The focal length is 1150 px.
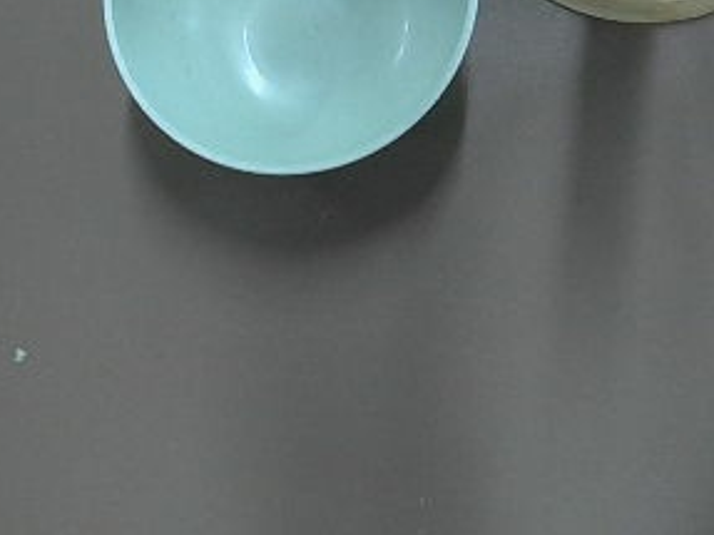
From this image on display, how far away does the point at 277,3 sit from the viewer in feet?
1.482

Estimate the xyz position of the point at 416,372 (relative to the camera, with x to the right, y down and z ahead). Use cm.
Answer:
(2.3, 4.0, 44.5)

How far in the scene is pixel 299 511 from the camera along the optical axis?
0.447 metres

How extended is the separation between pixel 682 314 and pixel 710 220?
0.122ft

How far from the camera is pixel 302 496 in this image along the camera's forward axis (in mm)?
447

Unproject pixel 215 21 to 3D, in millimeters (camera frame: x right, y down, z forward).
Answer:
(-56, -96, 447)

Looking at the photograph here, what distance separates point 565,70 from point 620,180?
4.8cm

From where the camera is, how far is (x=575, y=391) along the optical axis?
436mm

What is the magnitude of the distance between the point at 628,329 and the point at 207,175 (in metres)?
0.175

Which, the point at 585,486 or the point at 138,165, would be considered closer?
the point at 585,486

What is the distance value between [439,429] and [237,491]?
0.082m

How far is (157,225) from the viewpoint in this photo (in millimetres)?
462

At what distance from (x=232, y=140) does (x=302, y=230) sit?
0.160ft

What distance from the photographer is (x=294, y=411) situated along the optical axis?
1.476 ft

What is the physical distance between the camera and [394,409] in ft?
1.460

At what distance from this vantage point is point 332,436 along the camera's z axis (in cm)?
44.7

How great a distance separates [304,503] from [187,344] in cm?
7.7

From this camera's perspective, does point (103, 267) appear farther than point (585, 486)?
Yes

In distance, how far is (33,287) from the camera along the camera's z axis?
46.7cm

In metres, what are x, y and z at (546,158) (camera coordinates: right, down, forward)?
(0.073, -0.042, 0.443)
